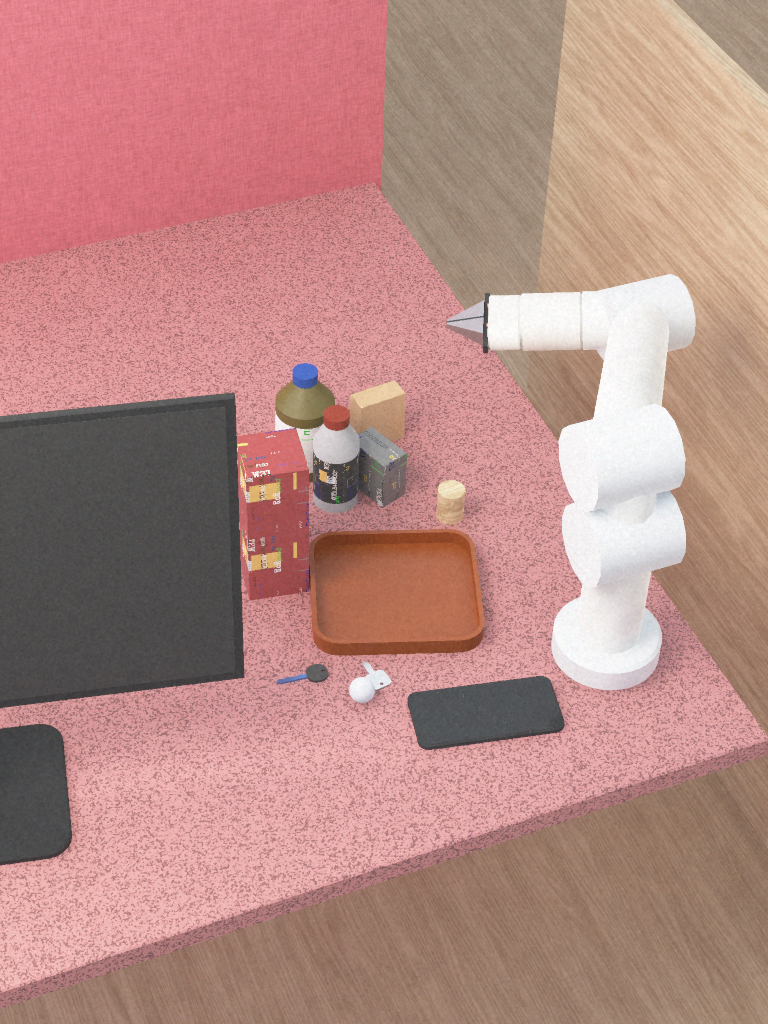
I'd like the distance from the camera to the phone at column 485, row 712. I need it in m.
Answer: 2.09
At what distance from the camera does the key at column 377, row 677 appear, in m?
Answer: 2.13
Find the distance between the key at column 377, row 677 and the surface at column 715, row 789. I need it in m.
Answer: 0.95
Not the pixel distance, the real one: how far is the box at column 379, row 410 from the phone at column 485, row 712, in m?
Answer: 0.44
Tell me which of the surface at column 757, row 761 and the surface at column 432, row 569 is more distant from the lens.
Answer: surface at column 757, row 761
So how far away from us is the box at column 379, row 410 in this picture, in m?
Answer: 2.36
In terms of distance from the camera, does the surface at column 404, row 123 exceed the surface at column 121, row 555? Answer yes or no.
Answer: yes
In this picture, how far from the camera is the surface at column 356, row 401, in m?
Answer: 2.35
